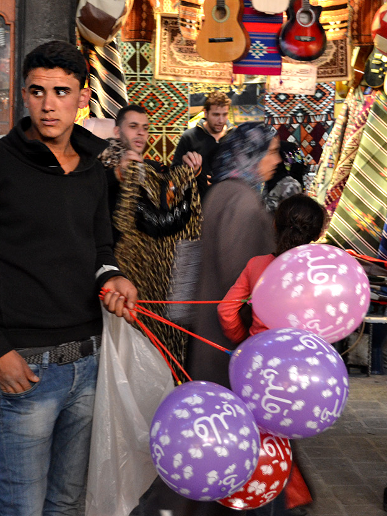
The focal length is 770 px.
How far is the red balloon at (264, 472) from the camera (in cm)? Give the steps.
Endpoints: (286, 438), (240, 510)
Real span ~ 28.3 cm
Apparent span = sqrt((286 - 240)**2 + (510 - 438)**2) = 85 px
Distance from the camera = focal length * real span / apparent span = 770 * 28.3 / 85 = 256.4 cm
